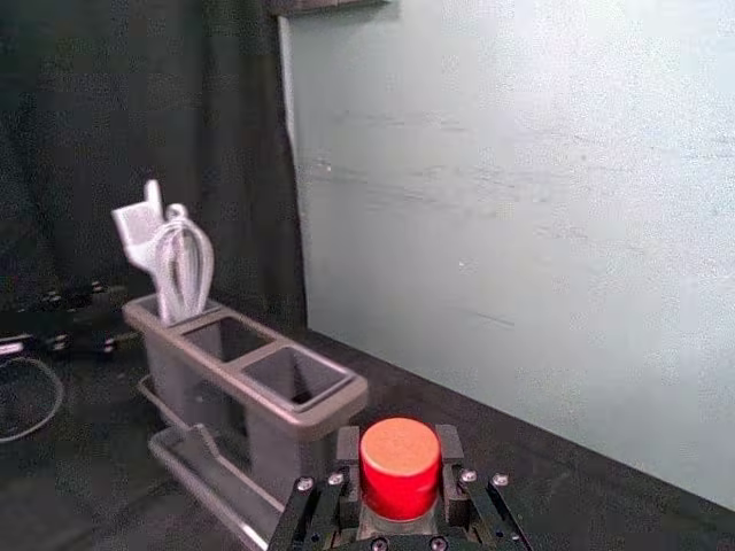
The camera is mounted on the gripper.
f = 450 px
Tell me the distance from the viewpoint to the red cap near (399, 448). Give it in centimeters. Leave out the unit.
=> 14.4
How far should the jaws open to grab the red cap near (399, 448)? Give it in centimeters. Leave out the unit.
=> 2.4
